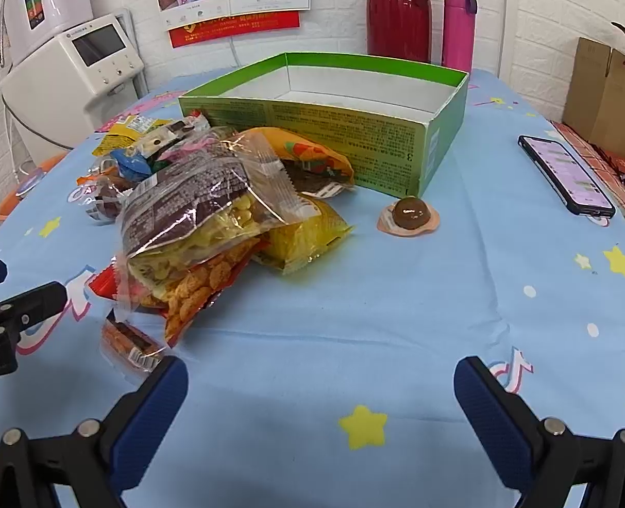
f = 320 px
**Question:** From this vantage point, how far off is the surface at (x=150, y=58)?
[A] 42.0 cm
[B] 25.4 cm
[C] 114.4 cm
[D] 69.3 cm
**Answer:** D

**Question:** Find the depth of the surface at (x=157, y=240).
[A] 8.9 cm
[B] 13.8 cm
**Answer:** B

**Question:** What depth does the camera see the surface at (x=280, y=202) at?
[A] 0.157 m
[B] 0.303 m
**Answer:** A

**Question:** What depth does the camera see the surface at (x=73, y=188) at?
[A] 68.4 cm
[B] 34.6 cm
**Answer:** B

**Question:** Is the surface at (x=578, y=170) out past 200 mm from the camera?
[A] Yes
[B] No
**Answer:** A

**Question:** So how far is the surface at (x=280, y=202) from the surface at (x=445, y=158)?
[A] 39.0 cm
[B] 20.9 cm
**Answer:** B

